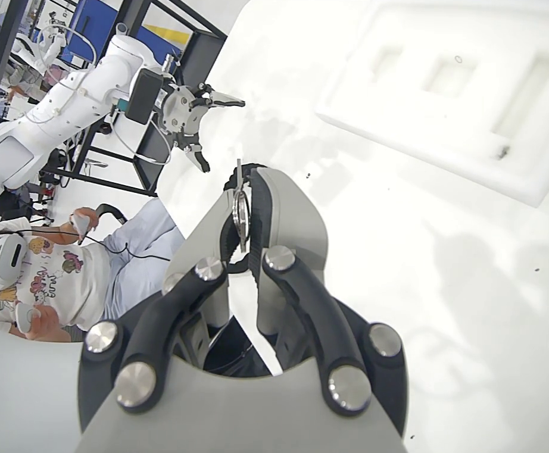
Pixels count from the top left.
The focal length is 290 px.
**Estimate, in the real 3D scene, the distance from the spot at (474,178) to the key at pixel (239,209). I need it in centimeters. No need to be exact. Leave out the unit.**
31

**Estimate, in the real 3D scene, the distance from the spot at (72,166) to the spot at (171,23). I need it in centimeters. No need to be exact. Leave out the unit.**
201

**Estimate, in the real 3D scene, the distance from the spot at (228,339) to the spot at (300,88). I need it in centimeters. No need to be exact. Leave out the unit.**
78

**Estimate, in the real 3D scene, the distance from the spot at (273,107) to the spot at (144,86). I need it in centimeters. No need to be exact. Leave out the unit.**
28

**Checking: how far is the key at pixel (239,209) from my camera right now? I need it in centimeters. No need to be exact. Leave out the unit.**
11

**Say whether the spot at (171,23) is located less than 400 cm from the camera that shot this. Reply YES or NO.**
YES.

